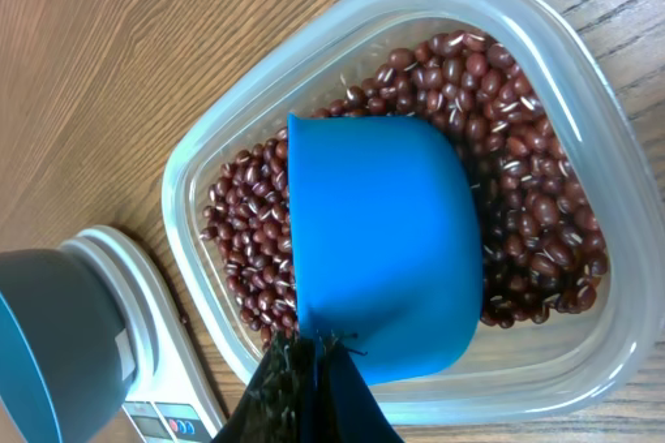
Operator: Along the viewing direction, how far away is the scoop at <385, 229>?
Robot: 10.8 cm
Operator: The white scale at <171, 405> is how far from the camera?
Robot: 34.8 cm
Operator: how long is the thing, the scoop at <385, 229>
Robot: 7.5 cm
